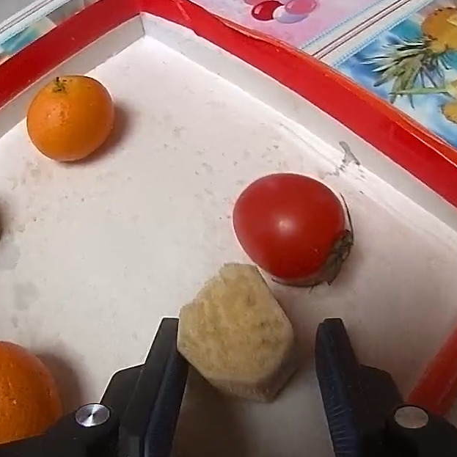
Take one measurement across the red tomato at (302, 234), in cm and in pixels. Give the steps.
Real span: about 3.6 cm
Endpoints: (242, 190), (343, 264)
Apparent span = sqrt((343 - 242)^2 + (264 - 190)^2) = 125 px
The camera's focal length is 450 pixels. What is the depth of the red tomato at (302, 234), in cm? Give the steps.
Distance = focal length * real span / apparent span = 450 * 3.6 / 125 = 13.0 cm
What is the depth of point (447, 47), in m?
0.206
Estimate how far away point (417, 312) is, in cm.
13.4
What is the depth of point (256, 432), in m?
0.117
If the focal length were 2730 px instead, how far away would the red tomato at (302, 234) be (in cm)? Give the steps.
Distance = focal length * real span / apparent span = 2730 * 3.6 / 125 = 78.6 cm
